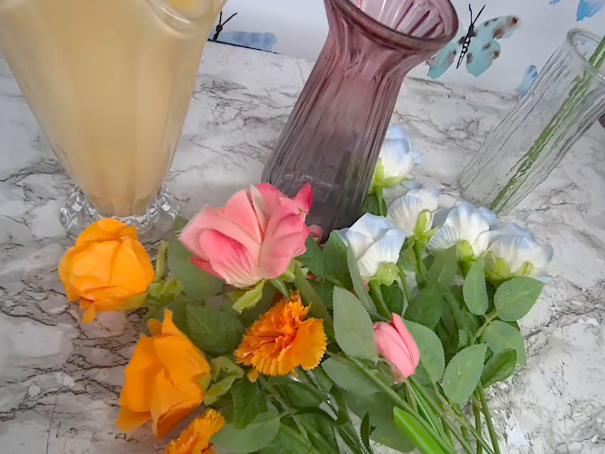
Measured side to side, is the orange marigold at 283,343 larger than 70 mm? no
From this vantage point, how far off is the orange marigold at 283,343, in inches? 10.6 in
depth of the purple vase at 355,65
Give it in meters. 0.288 m
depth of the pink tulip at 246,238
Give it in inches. 10.5 in
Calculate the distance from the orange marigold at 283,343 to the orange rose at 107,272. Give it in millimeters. 134 mm
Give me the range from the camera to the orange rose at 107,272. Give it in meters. 0.293 m
